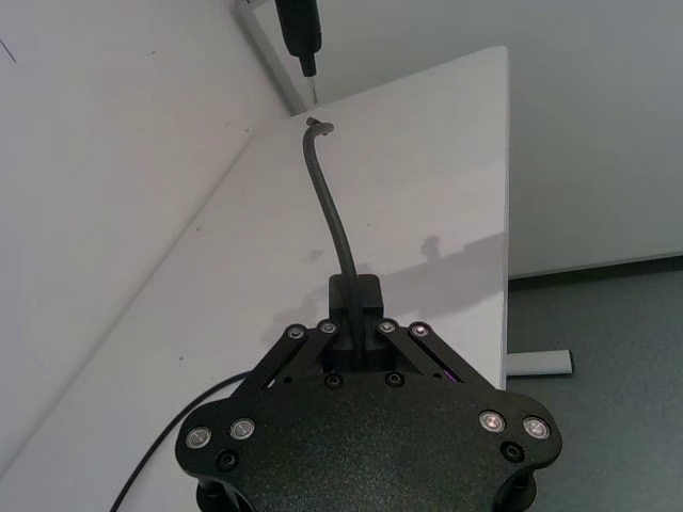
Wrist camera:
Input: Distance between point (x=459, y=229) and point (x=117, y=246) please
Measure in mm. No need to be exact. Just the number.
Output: 513
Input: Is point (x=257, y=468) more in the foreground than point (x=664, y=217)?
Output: Yes
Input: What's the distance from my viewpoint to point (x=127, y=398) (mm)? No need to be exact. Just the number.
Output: 462
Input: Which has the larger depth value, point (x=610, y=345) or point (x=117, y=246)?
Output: point (x=610, y=345)
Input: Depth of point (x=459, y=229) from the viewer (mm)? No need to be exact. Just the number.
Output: 434
